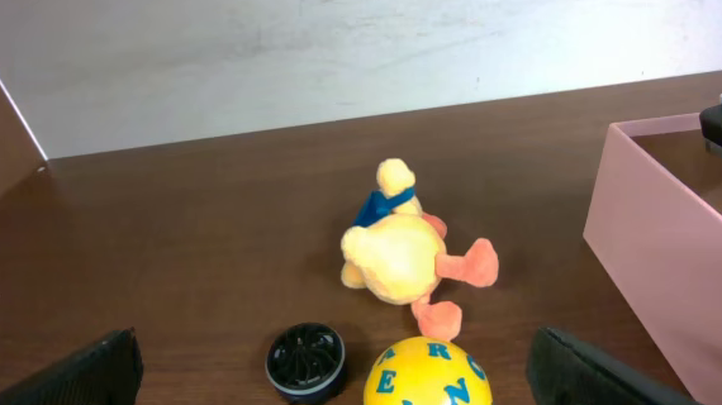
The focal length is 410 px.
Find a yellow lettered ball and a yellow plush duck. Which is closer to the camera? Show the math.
Yellow lettered ball: at (427, 389), depth ~ 20.6 cm
Yellow plush duck: at (399, 262), depth ~ 28.5 cm
Depths: 20.6 < 28.5
Closer to the camera: yellow lettered ball
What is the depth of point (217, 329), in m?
0.323
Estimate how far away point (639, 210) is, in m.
0.264
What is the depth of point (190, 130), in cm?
64.7
